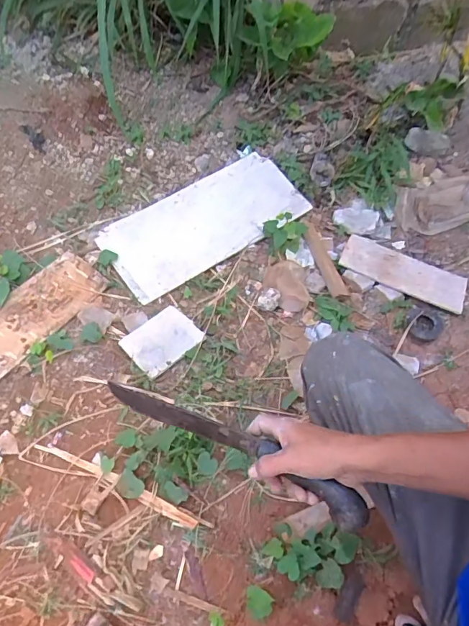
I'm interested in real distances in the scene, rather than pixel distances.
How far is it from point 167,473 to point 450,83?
1.378 meters

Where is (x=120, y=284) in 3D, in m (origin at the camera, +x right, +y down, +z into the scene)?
(-0.269, -0.067, 1.081)

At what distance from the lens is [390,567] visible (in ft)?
2.528

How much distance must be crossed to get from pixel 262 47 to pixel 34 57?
2.225ft

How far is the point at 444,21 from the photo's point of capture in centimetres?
148.2

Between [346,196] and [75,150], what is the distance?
760mm

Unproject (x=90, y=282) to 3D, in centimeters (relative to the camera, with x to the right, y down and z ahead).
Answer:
(-33.5, -7.1, 106.4)

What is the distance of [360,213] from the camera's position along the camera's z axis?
1264 millimetres

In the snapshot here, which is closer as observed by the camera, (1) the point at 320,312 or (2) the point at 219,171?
(1) the point at 320,312

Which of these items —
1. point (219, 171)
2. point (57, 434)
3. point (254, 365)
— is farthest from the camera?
point (219, 171)

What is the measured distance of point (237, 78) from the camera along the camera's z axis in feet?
4.445

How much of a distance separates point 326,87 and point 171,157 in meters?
0.576

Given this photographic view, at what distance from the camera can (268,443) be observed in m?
0.554

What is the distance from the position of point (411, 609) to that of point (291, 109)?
1.265m

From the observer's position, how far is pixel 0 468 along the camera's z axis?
84.3 cm

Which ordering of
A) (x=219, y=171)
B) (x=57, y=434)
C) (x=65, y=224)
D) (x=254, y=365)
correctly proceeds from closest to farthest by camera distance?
(x=57, y=434) → (x=254, y=365) → (x=65, y=224) → (x=219, y=171)

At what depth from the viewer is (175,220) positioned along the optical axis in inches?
45.86

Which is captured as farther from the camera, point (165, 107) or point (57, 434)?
point (165, 107)

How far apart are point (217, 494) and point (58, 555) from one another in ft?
0.953

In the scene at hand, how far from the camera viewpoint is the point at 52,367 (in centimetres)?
95.9

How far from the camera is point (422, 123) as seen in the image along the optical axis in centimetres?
145.1

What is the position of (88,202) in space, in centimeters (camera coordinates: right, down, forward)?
(-37.3, -28.1, 116.6)

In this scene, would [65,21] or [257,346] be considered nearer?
[257,346]
